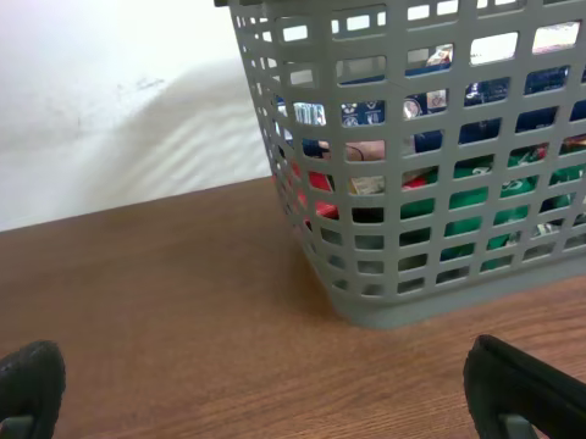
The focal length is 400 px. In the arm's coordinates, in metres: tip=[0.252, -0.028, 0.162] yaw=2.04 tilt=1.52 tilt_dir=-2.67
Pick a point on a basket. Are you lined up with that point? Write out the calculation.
Basket: at (459, 114)
Spot straight below the gripper: below the picture
Error right in the picture ≈ 0.105 m
Error up in the picture ≈ 0.152 m
Picture right, in the arm's axes = (cos(yaw), sin(yaw)) = (cos(2.04), sin(2.04)) = (-0.452, 0.892)
Picture up, in the arm's axes = (-sin(yaw), cos(yaw)) = (-0.892, -0.452)
Move = error right * picture right + error up * picture up = 0.105 * (-0.452, 0.892) + 0.152 * (-0.892, -0.452) = (-0.183, 0.025) m
New position = tip + move = (0.252, -0.028) + (-0.183, 0.025) = (0.069, -0.003) m
Length of the move = sqrt((-0.183)^2 + 0.025^2) = 0.185 m
Lined up (within 0.02 m)? 0.185 >= 0.02, so no
